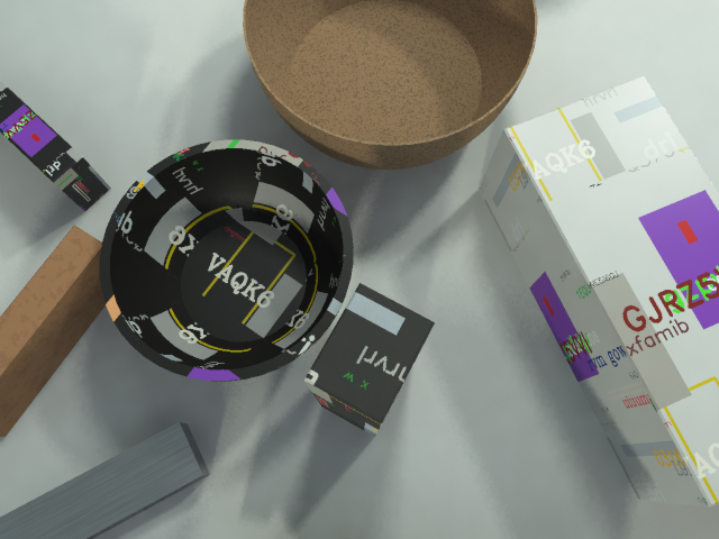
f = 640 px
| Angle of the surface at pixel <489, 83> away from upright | 28° |
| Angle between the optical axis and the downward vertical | 17° |
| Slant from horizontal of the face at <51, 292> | 0° |
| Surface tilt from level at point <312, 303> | 55° |
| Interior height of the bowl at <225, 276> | 3.9 cm |
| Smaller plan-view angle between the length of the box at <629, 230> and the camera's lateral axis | 67° |
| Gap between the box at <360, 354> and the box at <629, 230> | 6.7 cm |
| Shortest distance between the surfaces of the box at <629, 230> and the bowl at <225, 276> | 7.1 cm |
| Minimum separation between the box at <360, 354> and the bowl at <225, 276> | 0.9 cm |
